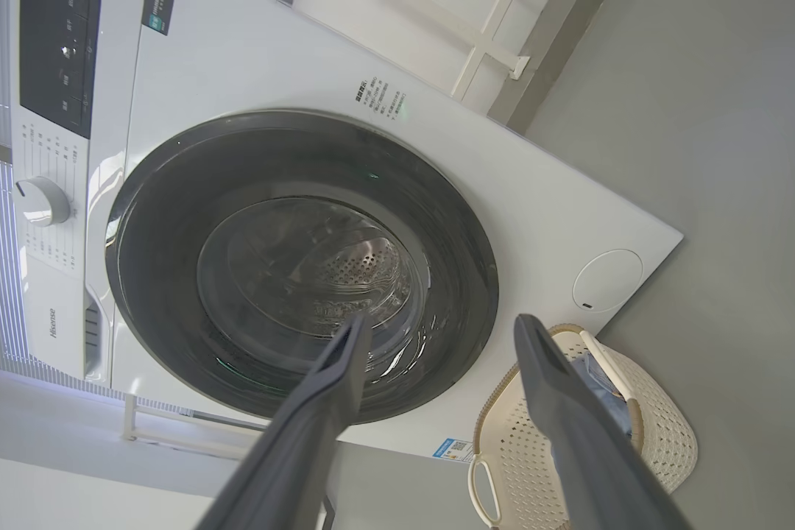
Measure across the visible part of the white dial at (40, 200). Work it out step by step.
True size ≈ 5.3 cm
Edge pixels: (35, 176), (47, 225)
Size in pixels = √((47 - 35)² + (225 - 176)²) = 50 px
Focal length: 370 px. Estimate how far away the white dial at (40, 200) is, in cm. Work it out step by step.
Depth = focal length × true size / size in pixels = 370 × 5.3 / 50 = 39.2 cm
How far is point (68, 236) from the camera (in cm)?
41.6
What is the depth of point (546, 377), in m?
0.086
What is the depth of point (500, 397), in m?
0.583
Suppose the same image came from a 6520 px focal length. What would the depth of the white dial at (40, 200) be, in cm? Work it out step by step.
Depth = focal length × true size / size in pixels = 6520 × 5.3 / 50 = 691.1 cm
